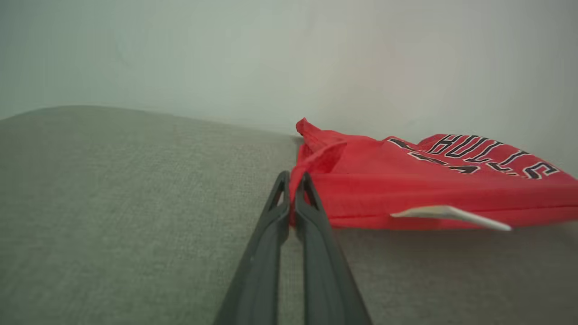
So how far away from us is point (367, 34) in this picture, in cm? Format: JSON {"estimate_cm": 36.6}
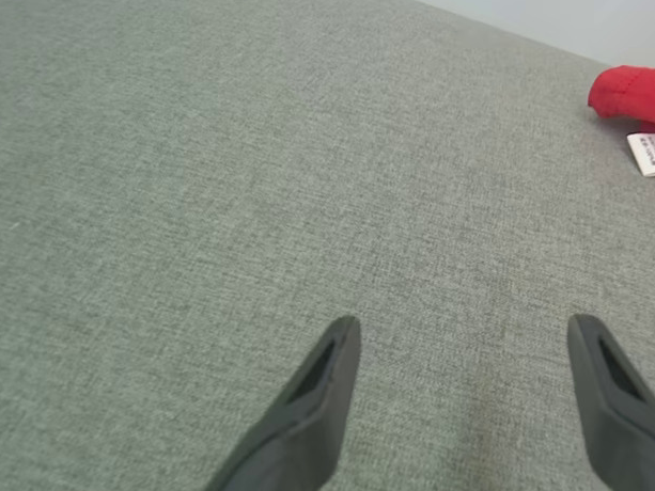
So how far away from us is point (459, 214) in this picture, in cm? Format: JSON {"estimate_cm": 19.2}
